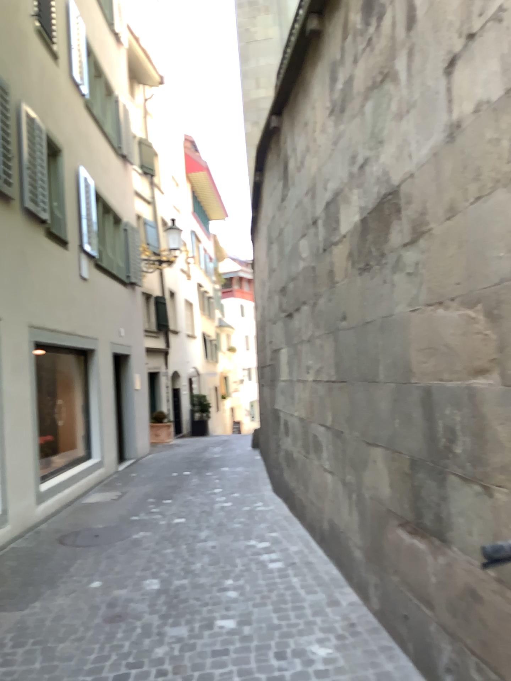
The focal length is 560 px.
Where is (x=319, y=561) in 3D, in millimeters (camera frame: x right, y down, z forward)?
(471, 1670, 4207)

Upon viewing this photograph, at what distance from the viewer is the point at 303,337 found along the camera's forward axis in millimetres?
4910

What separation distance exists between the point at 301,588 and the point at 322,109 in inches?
135

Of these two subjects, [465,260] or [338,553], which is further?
[338,553]

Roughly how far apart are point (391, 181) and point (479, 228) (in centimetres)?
92

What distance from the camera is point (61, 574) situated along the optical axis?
446cm

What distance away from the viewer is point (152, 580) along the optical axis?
4.15m

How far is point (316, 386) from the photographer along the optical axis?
177 inches

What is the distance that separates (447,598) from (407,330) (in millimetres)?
1195

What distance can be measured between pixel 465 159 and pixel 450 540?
1.53 meters

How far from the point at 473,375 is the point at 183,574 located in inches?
116

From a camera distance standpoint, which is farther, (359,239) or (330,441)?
(330,441)

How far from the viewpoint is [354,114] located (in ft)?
11.2

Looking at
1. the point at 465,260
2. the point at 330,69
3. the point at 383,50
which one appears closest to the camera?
the point at 465,260

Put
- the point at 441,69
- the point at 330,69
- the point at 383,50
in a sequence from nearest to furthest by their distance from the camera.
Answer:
1. the point at 441,69
2. the point at 383,50
3. the point at 330,69

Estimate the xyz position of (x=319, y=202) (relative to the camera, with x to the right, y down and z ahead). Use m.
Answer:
(0.48, -1.04, 4.28)

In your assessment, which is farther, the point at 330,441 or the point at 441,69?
the point at 330,441

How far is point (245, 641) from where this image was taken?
3.12m

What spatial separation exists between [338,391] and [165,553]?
2125 mm

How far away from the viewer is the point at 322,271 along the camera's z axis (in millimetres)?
4258

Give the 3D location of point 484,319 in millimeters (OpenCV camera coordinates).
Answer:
(823, -70, 2029)

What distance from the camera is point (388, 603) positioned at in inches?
118

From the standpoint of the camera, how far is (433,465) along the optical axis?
2.47m
